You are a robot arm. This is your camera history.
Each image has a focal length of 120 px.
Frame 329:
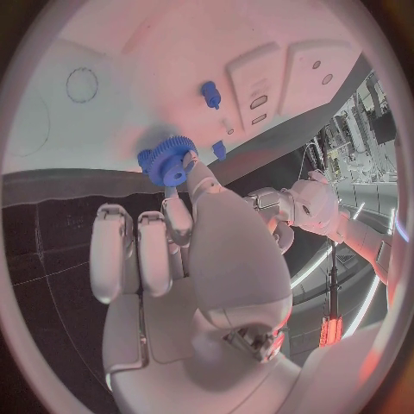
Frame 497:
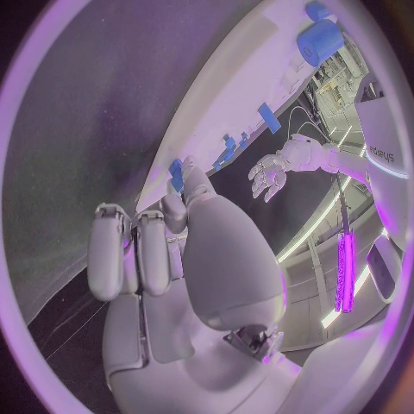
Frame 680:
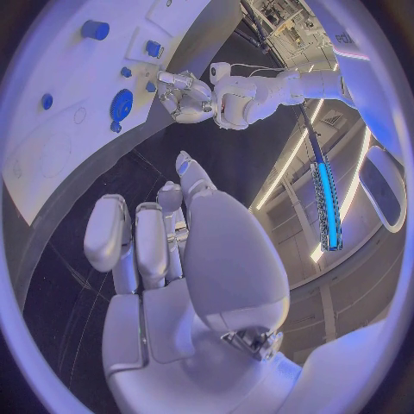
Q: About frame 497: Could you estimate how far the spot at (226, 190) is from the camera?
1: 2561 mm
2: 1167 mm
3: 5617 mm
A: 2
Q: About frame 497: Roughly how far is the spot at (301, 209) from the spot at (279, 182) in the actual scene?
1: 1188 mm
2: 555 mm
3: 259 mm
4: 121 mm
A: 1
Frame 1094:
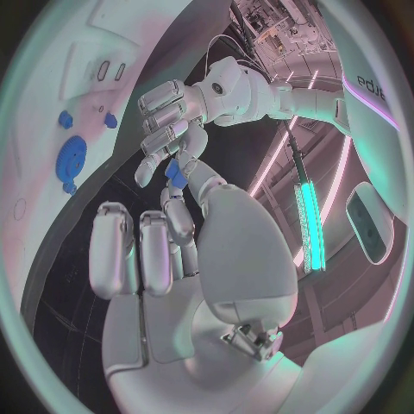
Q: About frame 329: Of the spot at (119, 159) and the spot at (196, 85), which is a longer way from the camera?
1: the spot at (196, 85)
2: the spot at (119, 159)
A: 2
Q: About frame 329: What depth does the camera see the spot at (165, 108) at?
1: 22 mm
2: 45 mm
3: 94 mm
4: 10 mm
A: 3
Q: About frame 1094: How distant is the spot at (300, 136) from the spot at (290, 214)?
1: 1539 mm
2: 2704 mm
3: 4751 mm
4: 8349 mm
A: 1
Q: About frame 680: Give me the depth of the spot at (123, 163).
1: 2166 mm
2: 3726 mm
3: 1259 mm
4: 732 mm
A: 4
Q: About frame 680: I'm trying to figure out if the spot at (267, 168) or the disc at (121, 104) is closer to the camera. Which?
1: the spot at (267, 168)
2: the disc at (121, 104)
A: 2
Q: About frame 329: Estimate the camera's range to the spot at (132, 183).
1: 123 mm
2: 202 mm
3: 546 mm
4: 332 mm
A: 2
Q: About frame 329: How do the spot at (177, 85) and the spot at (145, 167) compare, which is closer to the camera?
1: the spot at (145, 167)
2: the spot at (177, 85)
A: 2
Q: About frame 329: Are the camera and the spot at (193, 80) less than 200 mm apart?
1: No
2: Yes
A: 2
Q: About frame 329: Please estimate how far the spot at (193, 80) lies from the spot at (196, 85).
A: 7 mm
